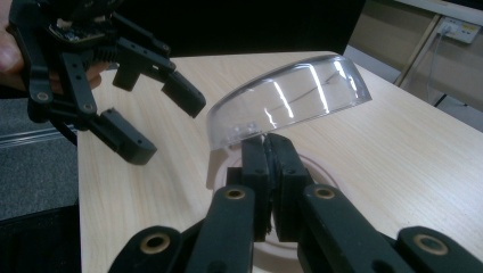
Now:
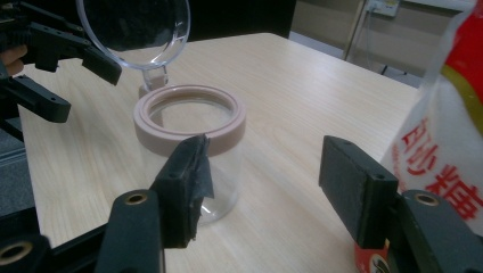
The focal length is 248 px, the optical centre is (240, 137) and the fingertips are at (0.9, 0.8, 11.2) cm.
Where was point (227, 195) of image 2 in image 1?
out of view
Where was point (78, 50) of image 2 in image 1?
[160, 73]
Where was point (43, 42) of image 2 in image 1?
[127, 60]
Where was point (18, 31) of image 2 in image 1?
[105, 47]
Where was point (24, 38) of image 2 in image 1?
[109, 54]
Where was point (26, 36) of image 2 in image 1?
[111, 53]
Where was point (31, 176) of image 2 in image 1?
[80, 209]
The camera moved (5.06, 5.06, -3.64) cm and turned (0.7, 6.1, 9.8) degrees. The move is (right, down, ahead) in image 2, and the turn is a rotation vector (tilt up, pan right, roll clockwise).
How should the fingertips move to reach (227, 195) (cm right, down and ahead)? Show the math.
Match in image 1: out of view, so can't triangulate
Estimated depth ≈ 19.9 cm
Right of the camera = (x − centre x) × depth ÷ focal length = (227 − 240) × 19.9 ÷ 248 = -1.0 cm
Down from the camera = (y − centre y) × depth ÷ focal length = (195 − 137) × 19.9 ÷ 248 = 4.7 cm
Offset = (right, down, depth) − fingertips = (-1.0, 4.7, 19.9) − (0.9, 0.8, 11.2) = (-1.9, 3.9, 8.7) cm
Between the fingers? no
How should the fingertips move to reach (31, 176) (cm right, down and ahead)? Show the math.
Match in image 1: (80, 209)
Lens distortion: small
Corrected for the turn = (80, 209) rotated by (-0.7, -6.1, -9.8) degrees = (56, 249)
Parallax in y = 249 − 176 = 73 px
Pixels from centre = 249 − 137 = 112 px
Depth = (focal length × move down − pixels from centre × move ahead) ÷ parallax = (248 × 5.06 − 112 × (-3.64)) ÷ 73 = (1254.88 − (-407.68)) ÷ 73 = 1662.56 ÷ 73 = 22.8 cm
Right of the camera ≈ -19.5 cm
Down from the camera ≈ 3.7 cm
Offset = (right, down, depth) − fingertips = (-19.5, 3.7, 22.8) − (0.9, 0.8, 11.2) = (-20.4, 2.9, 11.6) cm
Between the fingers? no
